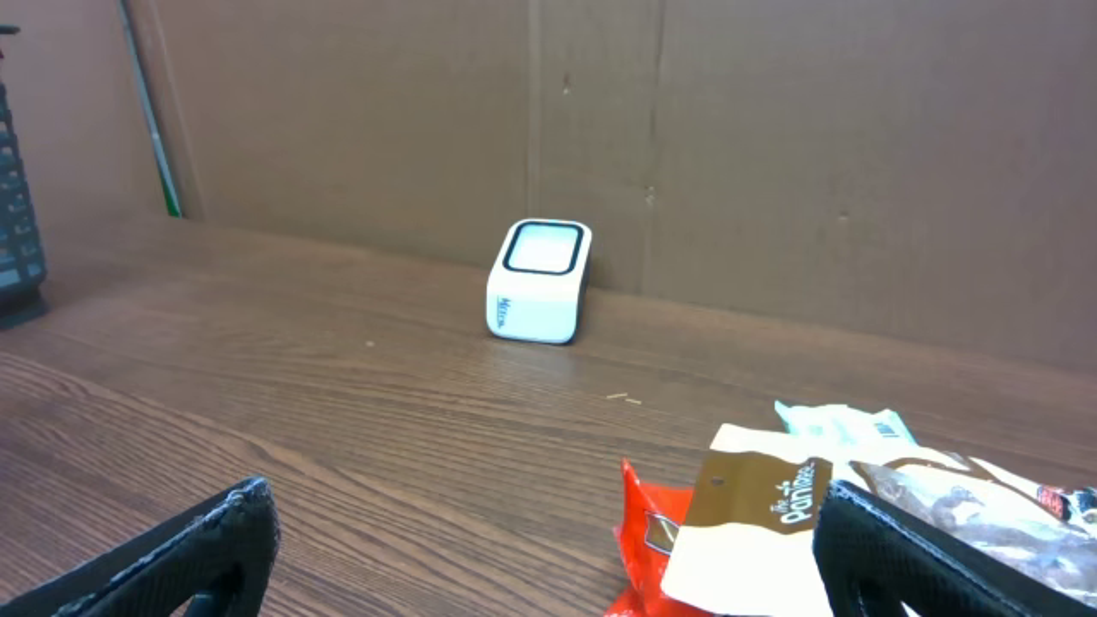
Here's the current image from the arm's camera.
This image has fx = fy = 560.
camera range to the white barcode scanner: 21 in
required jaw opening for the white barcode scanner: 4 in
